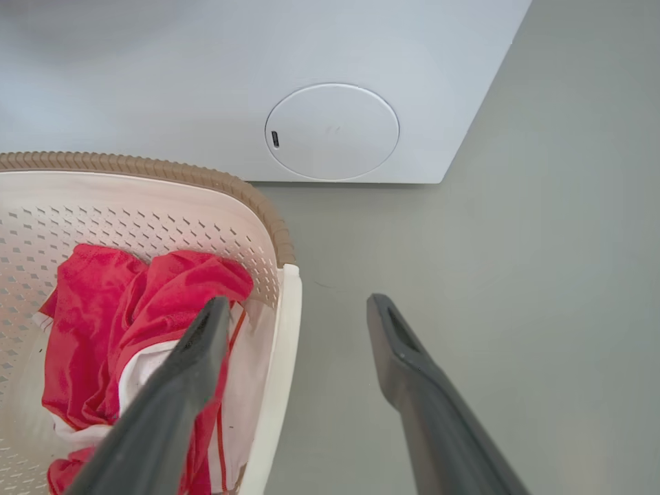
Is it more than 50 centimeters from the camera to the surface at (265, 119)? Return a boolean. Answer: false
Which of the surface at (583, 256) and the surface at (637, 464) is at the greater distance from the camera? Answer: surface at (583, 256)
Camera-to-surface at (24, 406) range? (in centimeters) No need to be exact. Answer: 26
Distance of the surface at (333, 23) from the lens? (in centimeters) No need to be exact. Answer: 23
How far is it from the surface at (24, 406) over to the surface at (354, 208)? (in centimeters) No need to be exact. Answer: 38
